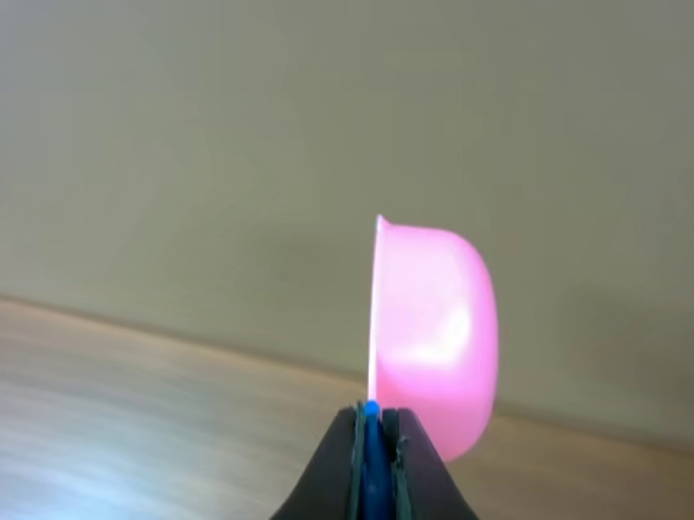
Operator: Depth to point (580, 344), please.
(a) 7.8 inches
(b) 15.0 inches
Robot: b
Operator: I'm wondering how far point (116, 324) is from point (580, 344).
(a) 9.4 inches
(b) 82.6 inches
(c) 19.4 inches
(d) 40.1 inches
Robot: c
Operator: Estimate depth: point (372, 29).
(a) 21.0 inches
(b) 5.4 inches
(c) 41.3 inches
(d) 10.6 inches
Robot: d
Operator: Between point (116, 324) and point (168, 418), which is further from where the shot was taken?
(a) point (116, 324)
(b) point (168, 418)
Robot: a
Operator: Quick check: how far is point (168, 418) from point (372, 29)?
(a) 9.7 inches
(b) 24.4 inches
(c) 15.4 inches
(d) 38.7 inches
Robot: c
Operator: What's the length of the vector from point (165, 116) to point (279, 168)?
(a) 1.9 inches
(b) 7.2 inches
(c) 3.7 inches
Robot: c
